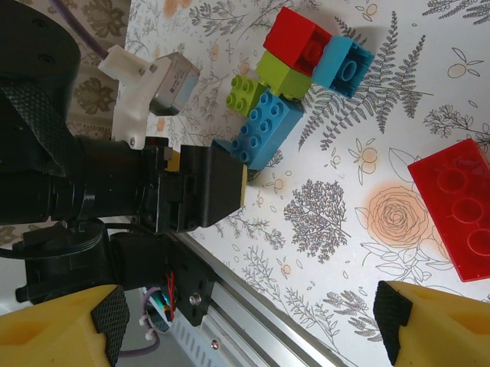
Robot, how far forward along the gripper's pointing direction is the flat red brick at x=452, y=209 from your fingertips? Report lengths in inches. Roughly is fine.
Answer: 2
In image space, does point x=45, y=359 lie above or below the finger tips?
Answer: below
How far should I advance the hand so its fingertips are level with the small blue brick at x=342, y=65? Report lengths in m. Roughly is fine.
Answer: 0.14
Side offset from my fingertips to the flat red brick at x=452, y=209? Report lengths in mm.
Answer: right: 103
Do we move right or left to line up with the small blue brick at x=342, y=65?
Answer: right
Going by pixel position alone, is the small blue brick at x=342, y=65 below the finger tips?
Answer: no
